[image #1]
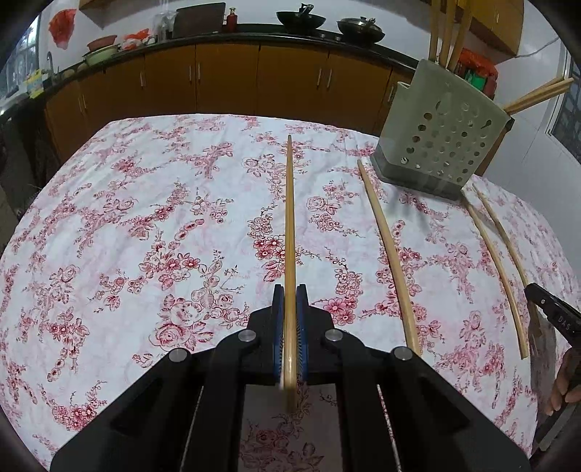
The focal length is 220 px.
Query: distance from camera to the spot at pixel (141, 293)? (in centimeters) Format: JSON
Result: {"result_cm": 11.4}
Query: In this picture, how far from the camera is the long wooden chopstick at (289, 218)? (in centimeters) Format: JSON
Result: {"result_cm": 16.6}
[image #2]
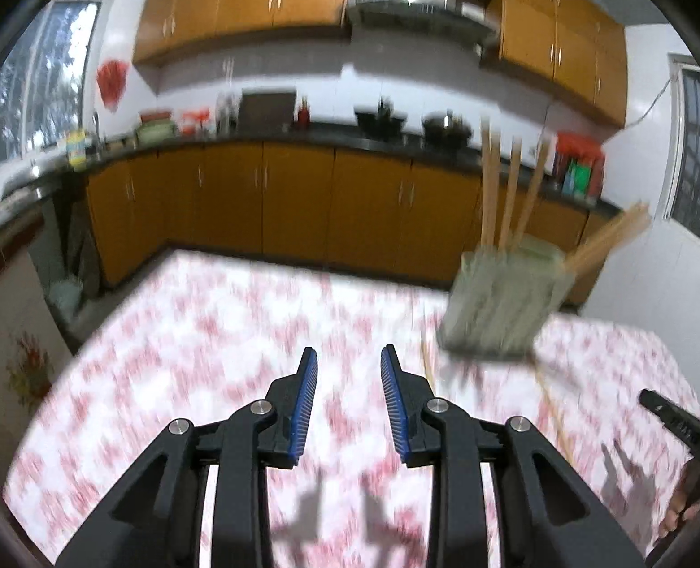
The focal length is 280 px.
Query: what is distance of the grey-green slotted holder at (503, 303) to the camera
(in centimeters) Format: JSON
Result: {"result_cm": 26.4}
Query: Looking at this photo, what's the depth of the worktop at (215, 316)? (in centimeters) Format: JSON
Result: {"result_cm": 32.0}
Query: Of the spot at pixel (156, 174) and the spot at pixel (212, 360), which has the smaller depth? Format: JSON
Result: {"result": "spot at pixel (212, 360)"}
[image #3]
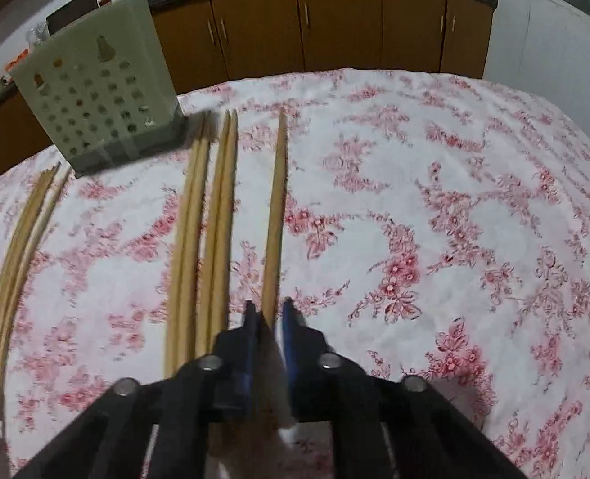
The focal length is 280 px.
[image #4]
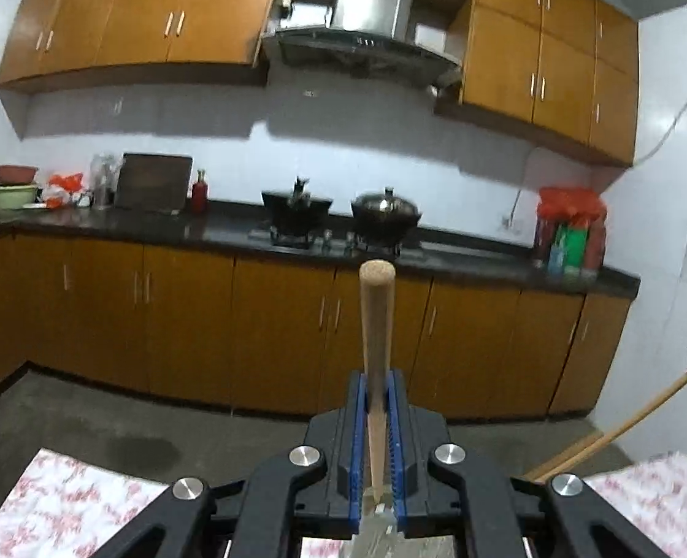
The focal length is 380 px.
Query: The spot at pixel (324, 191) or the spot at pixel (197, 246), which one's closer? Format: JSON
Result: {"result": "spot at pixel (197, 246)"}
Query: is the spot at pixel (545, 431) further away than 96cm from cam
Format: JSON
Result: {"result": true}
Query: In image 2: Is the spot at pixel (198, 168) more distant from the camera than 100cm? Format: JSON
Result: {"result": true}
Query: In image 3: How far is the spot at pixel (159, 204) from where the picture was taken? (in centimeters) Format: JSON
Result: {"result_cm": 18.0}
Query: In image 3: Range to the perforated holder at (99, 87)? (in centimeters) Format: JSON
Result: {"result_cm": 15.2}
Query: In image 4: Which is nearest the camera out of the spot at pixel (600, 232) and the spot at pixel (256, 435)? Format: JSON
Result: {"result": "spot at pixel (256, 435)"}
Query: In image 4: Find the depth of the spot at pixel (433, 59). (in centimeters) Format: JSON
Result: {"result_cm": 134.3}
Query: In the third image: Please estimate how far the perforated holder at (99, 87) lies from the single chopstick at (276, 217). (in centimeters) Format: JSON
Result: {"result_cm": 17.6}
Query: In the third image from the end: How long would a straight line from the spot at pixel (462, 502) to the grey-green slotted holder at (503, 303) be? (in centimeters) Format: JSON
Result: {"result_cm": 26.2}
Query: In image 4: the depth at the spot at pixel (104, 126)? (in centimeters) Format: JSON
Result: {"result_cm": 168.1}
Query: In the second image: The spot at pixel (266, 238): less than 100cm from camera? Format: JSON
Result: {"result": false}
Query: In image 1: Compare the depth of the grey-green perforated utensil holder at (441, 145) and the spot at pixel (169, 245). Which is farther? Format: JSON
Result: {"result": "grey-green perforated utensil holder at (441, 145)"}
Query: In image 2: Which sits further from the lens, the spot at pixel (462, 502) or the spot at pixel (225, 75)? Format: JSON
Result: {"result": "spot at pixel (225, 75)"}
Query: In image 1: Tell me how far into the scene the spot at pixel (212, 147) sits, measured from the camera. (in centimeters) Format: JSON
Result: {"result_cm": 22.3}
